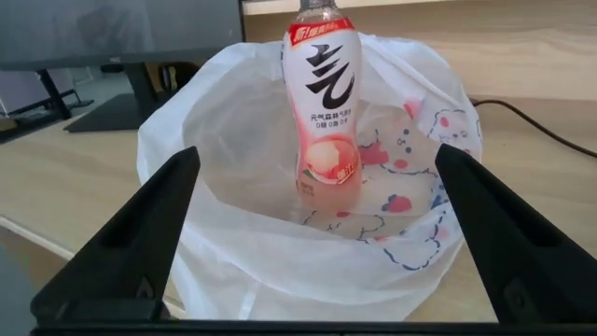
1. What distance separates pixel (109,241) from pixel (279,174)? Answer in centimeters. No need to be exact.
29 centimeters
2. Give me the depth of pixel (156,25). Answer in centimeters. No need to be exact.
52 centimeters
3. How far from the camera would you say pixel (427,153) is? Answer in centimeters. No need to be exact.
33 centimeters
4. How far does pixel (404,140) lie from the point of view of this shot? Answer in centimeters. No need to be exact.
37 centimeters
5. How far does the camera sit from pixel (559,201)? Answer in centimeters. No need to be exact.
29 centimeters
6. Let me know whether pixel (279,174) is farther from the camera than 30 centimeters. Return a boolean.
true
